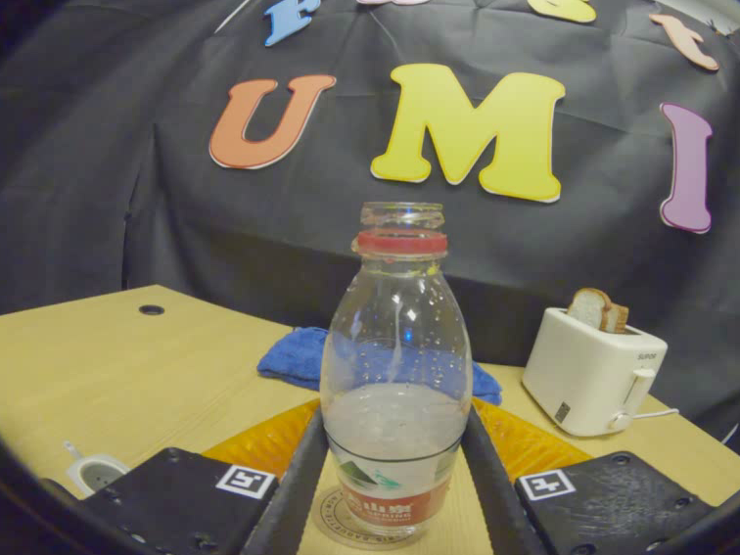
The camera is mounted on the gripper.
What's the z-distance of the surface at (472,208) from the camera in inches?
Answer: about 21.1 inches
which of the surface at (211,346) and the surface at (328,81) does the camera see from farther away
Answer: the surface at (328,81)
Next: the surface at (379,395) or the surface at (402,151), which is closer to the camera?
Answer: the surface at (379,395)
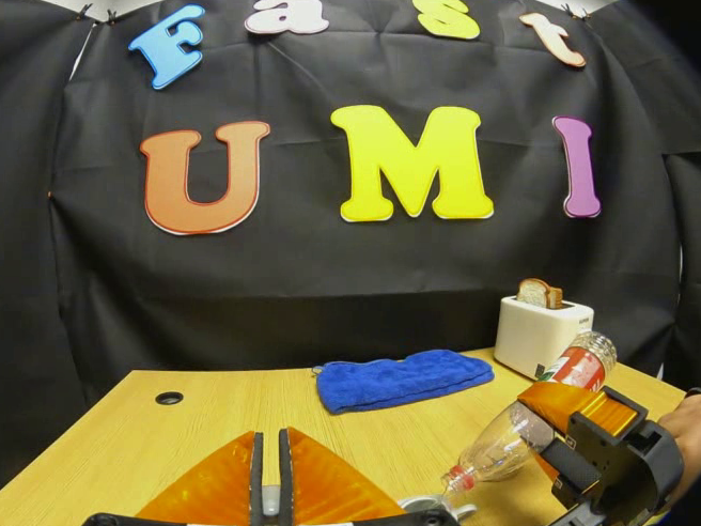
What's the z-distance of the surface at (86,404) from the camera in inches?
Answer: about 23.4 inches
